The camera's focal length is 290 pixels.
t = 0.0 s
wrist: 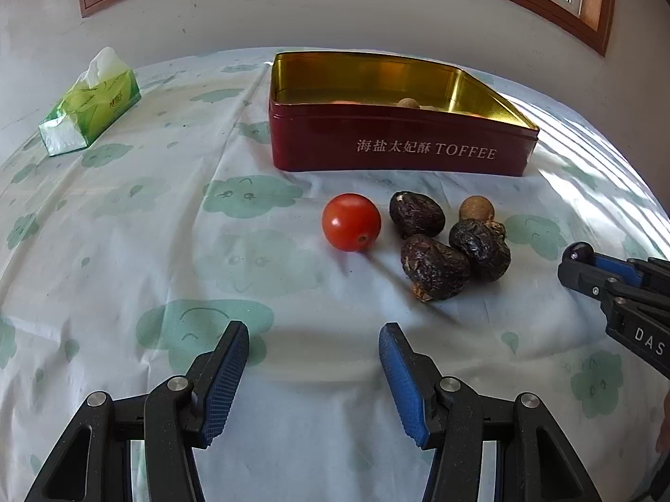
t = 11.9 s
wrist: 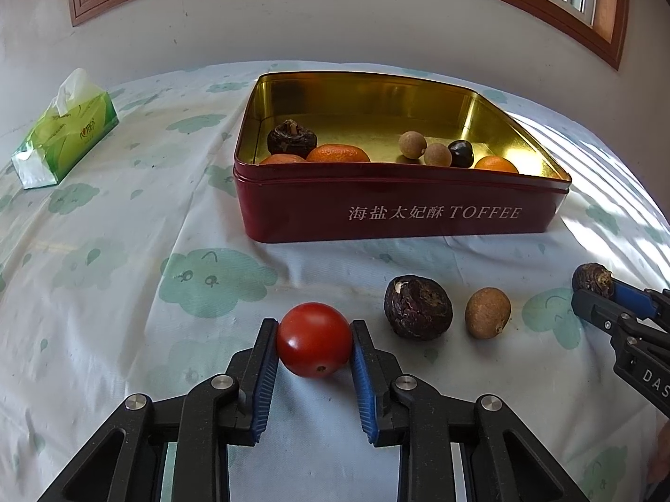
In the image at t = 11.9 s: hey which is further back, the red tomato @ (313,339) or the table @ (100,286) the table
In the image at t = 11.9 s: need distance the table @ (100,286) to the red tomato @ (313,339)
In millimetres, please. 137 mm
